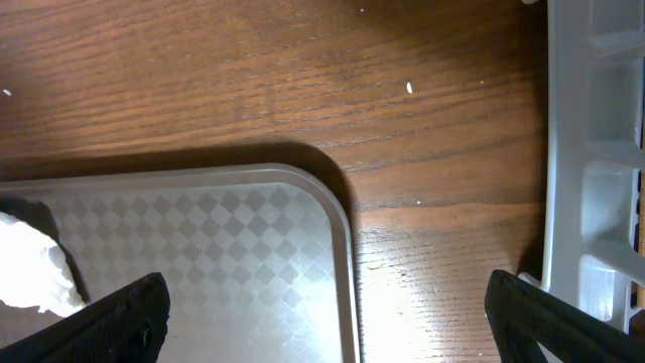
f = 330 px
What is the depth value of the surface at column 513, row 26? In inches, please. Depth: 7.0 in.
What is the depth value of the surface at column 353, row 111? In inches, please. Depth: 7.9 in.
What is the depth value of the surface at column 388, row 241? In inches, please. Depth: 8.3 in.
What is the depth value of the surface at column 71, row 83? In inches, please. Depth: 9.1 in.
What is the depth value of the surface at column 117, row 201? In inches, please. Depth: 9.4 in.
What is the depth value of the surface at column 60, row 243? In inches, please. Depth: 10.0 in.
